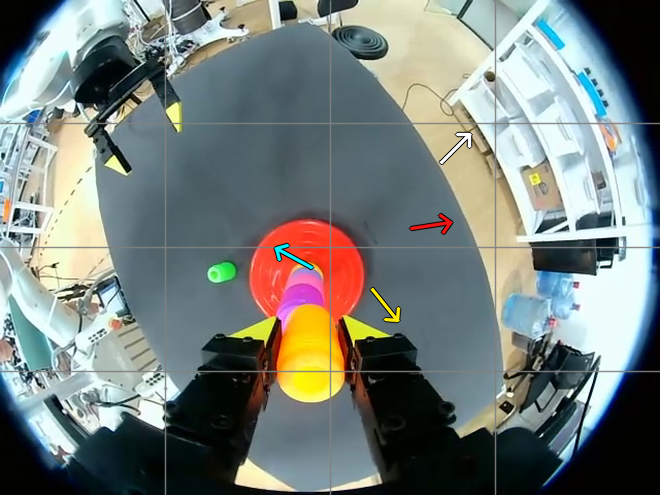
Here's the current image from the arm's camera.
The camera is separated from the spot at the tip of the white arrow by 42.8 in.
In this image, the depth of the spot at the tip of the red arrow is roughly 13.1 in.
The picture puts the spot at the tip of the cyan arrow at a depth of 12.1 in.
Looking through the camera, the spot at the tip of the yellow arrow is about 12.9 in away.
